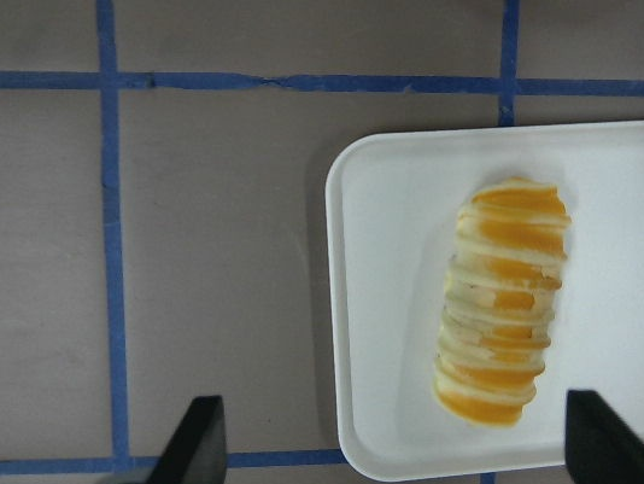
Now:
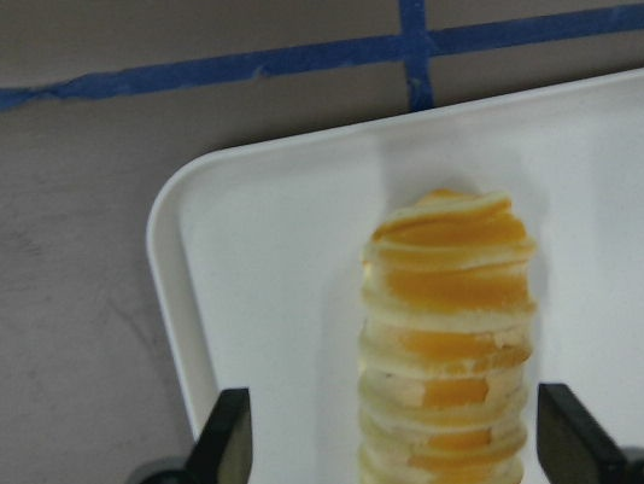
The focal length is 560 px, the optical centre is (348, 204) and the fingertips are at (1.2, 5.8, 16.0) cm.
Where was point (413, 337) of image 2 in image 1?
[494, 261]
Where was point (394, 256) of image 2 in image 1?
[488, 211]
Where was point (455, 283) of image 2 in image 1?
[523, 231]
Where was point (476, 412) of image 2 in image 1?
[526, 314]
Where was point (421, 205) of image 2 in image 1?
[505, 183]
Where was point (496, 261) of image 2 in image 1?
[549, 222]
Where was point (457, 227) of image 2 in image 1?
[528, 198]
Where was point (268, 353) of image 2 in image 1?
[383, 271]
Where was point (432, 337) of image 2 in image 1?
[506, 262]
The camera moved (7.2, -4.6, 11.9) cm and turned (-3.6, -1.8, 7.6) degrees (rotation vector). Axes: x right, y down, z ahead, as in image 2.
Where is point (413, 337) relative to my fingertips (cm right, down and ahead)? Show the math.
In image 1: (494, 261)
Lens distortion: small
Corrected for the turn = (494, 261) rotated by (3.6, 1.8, -7.6) degrees = (516, 205)
Disparity in y = 205 - 337 = -132 px
Pixels from centre = 205 - 204 = 1 px
Depth = (focal length · move down - pixels from centre · move ahead) / disparity = (560 · (-4.6) - 1 · 11.9) / (-132) = (-2576 - 11.9) / (-132) = -2587.9 / (-132) = 19.6 cm
Right of the camera = (x - centre x) · depth / focal length = (413 - 348) · 19.6 / 560 = 2.3 cm
Down from the camera = (y - centre y) · depth / focal length = (337 - 204) · 19.6 / 560 = 4.7 cm
From the fingertips = (right, down, depth) - fingertips = (2.3, 4.7, 19.6) - (1.2, 5.8, 16.0) = (1.1, -1.1, 3.6) cm
Would the fingertips close on that exact spot? no
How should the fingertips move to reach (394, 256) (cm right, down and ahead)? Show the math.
In image 1: (488, 211)
Lens distortion: small
Corrected for the turn = (488, 211) rotated by (3.6, 1.8, -7.6) degrees = (504, 156)
Disparity in x = 504 - 394 = 110 px
Pixels from centre = 504 - 348 = 156 px
Depth = (focal length · move right - pixels from centre · move ahead) / disparity = (560 · 7.2 - 156 · 11.9) / 110 = (4032 - 1856.4) / 110 = 2175.6 / 110 = 19.8 cm
Right of the camera = (x - centre x) · depth / focal length = (394 - 348) · 19.8 / 560 = 1.6 cm
Down from the camera = (y - centre y) · depth / focal length = (256 - 204) · 19.8 / 560 = 1.8 cm
From the fingertips = (right, down, depth) - fingertips = (1.6, 1.8, 19.8) - (1.2, 5.8, 16.0) = (0.4, -4.0, 3.8) cm
Would the fingertips close on that exact spot? no
